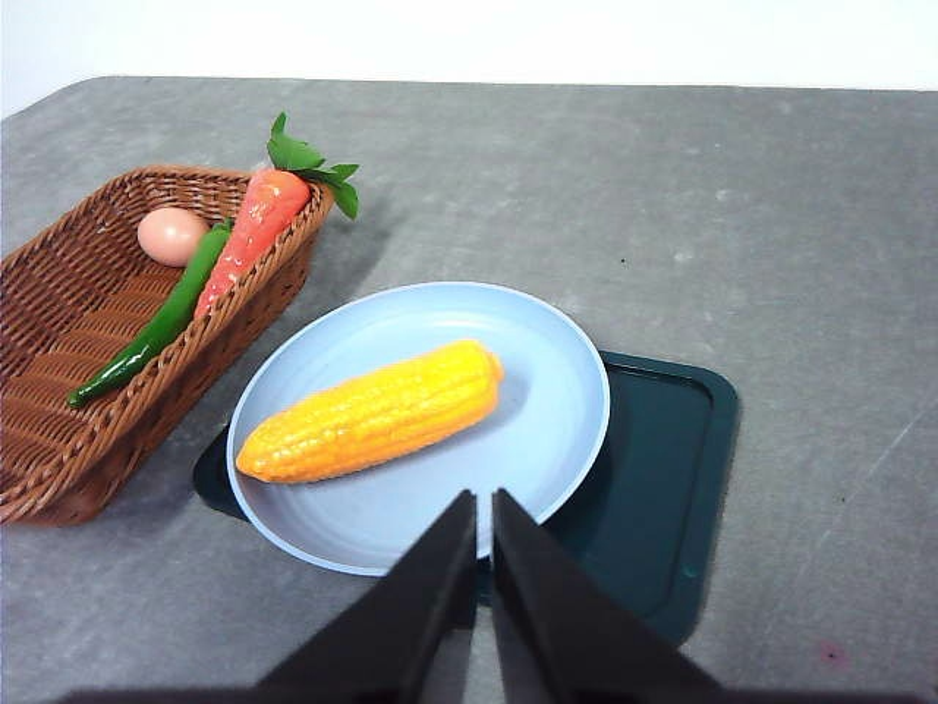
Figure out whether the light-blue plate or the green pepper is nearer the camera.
The light-blue plate
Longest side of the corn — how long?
About 5.4 inches
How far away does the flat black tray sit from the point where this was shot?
About 12.7 inches
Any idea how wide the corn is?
About 1.7 inches
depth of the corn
About 12.5 inches
